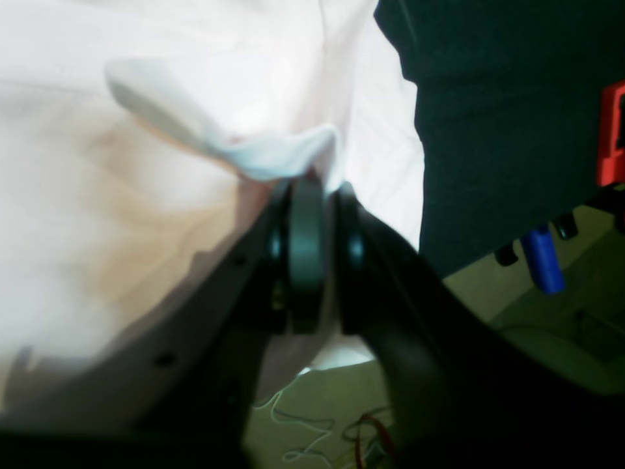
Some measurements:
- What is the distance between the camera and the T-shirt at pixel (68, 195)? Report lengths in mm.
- Estimated at 127 millimetres.
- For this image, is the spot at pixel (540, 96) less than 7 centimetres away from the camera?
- No.
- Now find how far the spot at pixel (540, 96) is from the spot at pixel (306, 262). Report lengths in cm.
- About 16 centimetres, straight-line.
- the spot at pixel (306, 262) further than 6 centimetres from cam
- Yes.
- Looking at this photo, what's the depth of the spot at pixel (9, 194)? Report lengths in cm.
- The depth is 12 centimetres.
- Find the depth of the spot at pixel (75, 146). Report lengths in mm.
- 123 millimetres.
